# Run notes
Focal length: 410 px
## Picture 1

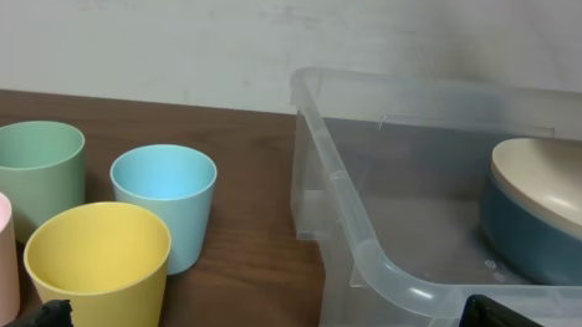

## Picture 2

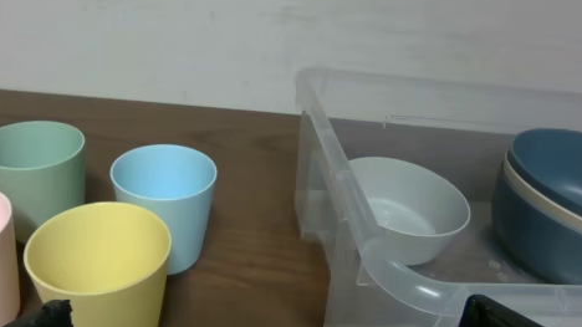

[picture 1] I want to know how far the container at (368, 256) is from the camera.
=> 172 mm.
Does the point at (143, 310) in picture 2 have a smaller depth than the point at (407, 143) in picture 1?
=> Yes.
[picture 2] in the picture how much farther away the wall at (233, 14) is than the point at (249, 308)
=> 244 mm.
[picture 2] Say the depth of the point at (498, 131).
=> 429 mm.
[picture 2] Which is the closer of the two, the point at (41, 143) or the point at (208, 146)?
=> The point at (41, 143).
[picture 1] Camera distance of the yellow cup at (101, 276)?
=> 264 mm.
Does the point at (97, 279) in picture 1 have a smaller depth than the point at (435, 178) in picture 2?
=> Yes.
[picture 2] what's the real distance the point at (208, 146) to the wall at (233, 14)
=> 184 mm.
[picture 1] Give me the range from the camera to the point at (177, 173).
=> 326 mm.
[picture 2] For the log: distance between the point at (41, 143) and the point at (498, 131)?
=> 434 mm.
